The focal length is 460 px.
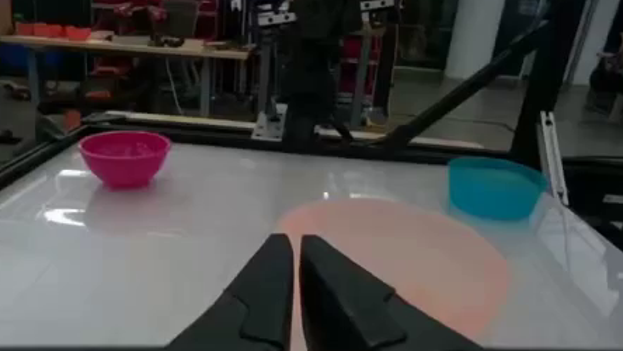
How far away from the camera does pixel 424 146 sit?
2.677 ft

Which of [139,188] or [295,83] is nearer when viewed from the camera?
[139,188]

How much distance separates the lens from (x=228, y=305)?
7.0cm

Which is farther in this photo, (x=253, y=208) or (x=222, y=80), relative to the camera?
(x=222, y=80)

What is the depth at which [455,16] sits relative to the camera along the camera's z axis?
4.45 meters

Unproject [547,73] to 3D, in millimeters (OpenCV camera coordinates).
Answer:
(363, -157, 743)

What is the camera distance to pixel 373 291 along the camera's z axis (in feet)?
0.25

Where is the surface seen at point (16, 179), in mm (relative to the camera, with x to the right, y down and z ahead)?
(-391, 5, 561)

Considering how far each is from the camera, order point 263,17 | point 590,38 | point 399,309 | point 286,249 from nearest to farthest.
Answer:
point 399,309 < point 286,249 < point 263,17 < point 590,38

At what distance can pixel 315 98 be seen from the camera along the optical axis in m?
0.74

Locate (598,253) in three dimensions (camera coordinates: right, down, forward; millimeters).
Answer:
(321, 88, 544)

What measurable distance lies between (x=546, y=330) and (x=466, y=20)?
14.811 ft

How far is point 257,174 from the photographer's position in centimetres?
66.5

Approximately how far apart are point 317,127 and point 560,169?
37.6 centimetres

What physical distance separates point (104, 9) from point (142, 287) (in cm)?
332.7

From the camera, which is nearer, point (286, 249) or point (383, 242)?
point (286, 249)

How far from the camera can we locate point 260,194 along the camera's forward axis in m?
0.60

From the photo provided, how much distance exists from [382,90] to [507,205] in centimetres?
307.4

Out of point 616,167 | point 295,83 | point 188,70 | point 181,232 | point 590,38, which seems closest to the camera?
point 181,232

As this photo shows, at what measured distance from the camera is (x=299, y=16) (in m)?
0.55

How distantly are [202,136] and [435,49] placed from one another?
4164mm

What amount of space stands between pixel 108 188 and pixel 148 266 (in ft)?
0.64

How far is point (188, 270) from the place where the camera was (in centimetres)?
41.8
